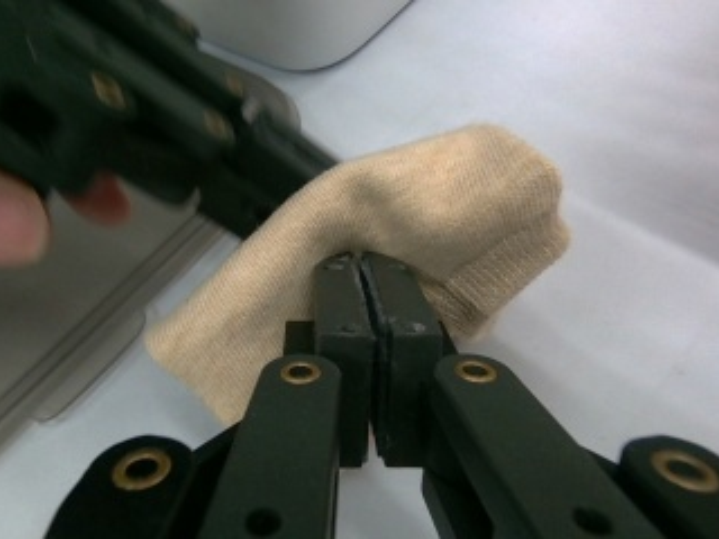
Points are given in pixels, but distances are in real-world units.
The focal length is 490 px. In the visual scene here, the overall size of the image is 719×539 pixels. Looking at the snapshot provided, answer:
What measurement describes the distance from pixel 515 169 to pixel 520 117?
0.10 meters

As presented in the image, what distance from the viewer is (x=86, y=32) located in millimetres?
82

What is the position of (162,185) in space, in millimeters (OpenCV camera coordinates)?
(-38, -16, 91)

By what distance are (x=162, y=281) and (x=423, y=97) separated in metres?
0.12

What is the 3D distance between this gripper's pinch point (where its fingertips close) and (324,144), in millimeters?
86

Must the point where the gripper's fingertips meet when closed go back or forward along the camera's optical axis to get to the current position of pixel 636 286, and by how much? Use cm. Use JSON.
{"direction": "forward", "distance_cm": 2.3}

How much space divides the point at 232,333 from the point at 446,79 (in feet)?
0.48

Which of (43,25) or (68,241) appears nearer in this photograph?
(43,25)

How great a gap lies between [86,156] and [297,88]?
0.13 metres

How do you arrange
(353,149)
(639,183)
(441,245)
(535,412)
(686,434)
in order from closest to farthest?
(535,412), (441,245), (686,434), (639,183), (353,149)

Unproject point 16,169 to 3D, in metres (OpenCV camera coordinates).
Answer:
(-0.058, -0.017, 0.078)

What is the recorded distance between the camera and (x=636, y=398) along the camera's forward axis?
0.12 m

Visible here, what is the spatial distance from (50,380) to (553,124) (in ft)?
0.60

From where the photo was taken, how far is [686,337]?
128 millimetres

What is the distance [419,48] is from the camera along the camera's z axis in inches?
7.86

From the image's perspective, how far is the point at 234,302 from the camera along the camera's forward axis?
80 millimetres

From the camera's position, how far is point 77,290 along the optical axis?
15.7 centimetres

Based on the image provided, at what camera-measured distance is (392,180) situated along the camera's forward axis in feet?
0.28

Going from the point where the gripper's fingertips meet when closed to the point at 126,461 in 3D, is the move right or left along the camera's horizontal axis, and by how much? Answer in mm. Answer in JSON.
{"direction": "left", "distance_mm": 23}

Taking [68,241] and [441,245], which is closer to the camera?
[441,245]

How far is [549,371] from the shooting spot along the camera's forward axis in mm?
128

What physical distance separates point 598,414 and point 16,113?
0.14 metres

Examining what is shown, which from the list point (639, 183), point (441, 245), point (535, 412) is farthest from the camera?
point (639, 183)

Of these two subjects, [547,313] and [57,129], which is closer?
[57,129]

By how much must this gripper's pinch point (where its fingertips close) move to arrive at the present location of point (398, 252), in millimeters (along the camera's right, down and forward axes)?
(8, -10, -19)

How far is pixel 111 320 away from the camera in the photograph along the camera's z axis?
149 mm

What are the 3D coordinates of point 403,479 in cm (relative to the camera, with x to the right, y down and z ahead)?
(1.0, 5.1, 11.9)
